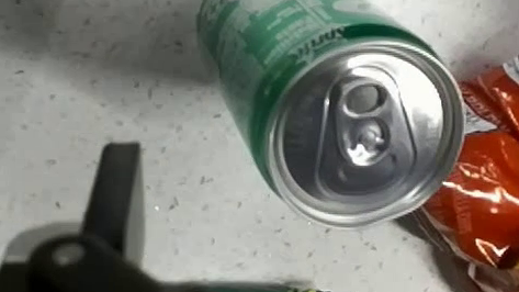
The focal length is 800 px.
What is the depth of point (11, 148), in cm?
30.2
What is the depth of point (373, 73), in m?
0.202
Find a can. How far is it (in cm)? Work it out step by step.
Pixel: (339, 87)
Edges: (261, 172), (380, 13)
Size in pixels = √((380 - 261)² + (172 - 13)²) = 199 px
True size ≈ 5.2 cm
Distance = focal length × true size / size in pixels = 800 × 5.2 / 199 = 20.9 cm
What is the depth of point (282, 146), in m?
0.205
